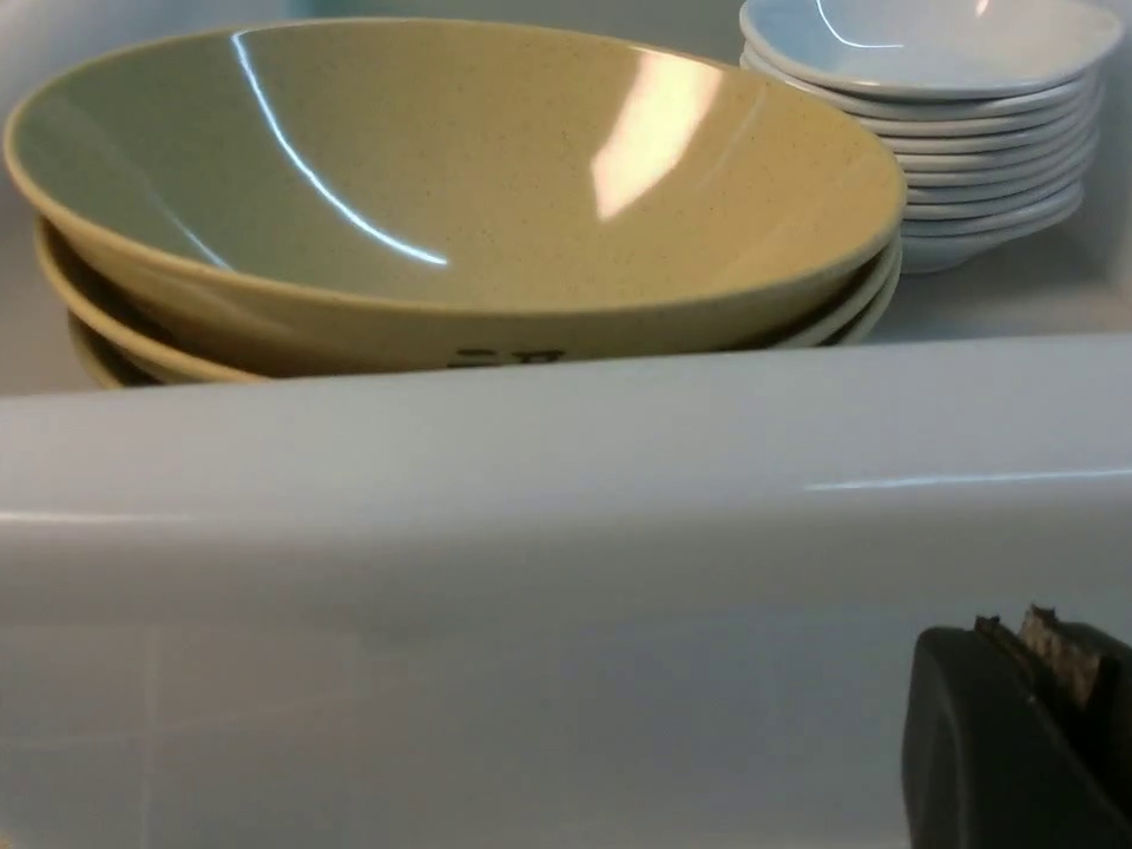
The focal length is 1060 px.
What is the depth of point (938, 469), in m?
0.129
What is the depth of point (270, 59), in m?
0.338
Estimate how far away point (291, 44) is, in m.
0.344
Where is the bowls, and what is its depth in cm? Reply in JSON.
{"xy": [454, 188], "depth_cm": 36.7}
